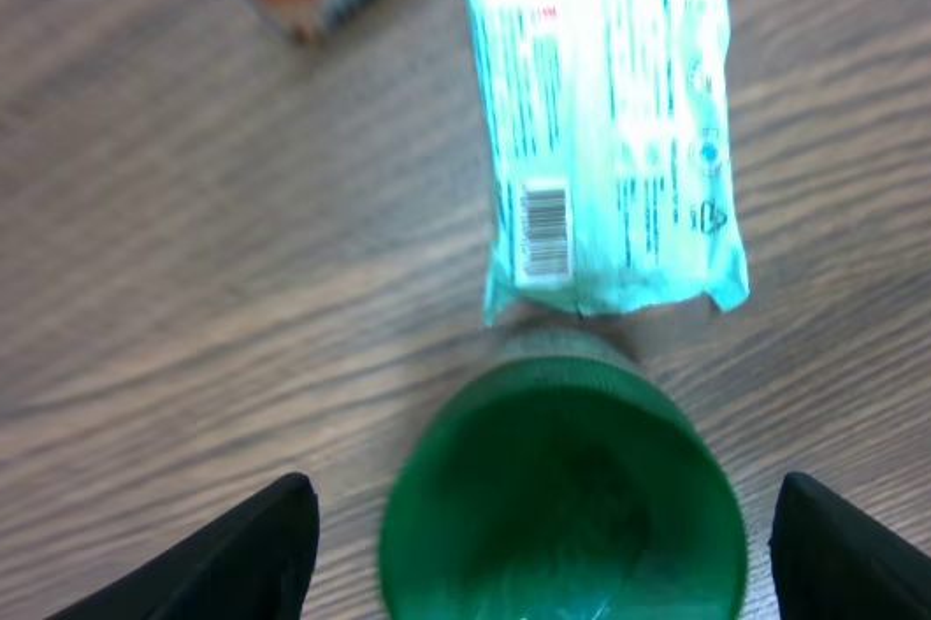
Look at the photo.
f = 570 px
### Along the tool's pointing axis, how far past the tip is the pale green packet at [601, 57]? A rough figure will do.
Approximately 0.09 m.

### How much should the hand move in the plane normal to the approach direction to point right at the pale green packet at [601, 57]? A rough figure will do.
Right: 0.02 m / up: 0.07 m.

